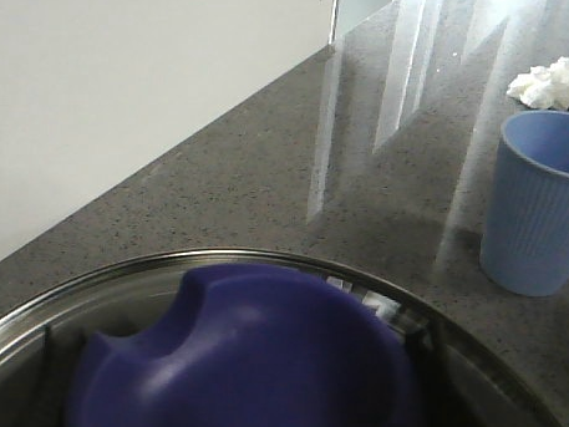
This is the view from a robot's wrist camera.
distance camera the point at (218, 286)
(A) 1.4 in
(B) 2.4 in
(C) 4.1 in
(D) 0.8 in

C

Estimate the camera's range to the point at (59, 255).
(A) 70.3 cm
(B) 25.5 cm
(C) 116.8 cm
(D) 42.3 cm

D

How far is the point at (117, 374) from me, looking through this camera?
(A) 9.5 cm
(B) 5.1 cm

A

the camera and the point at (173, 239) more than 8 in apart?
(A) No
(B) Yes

B

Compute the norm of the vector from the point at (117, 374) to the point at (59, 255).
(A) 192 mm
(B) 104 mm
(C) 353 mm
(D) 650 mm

C

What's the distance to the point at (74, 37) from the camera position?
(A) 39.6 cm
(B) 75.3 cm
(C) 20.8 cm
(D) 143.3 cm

A

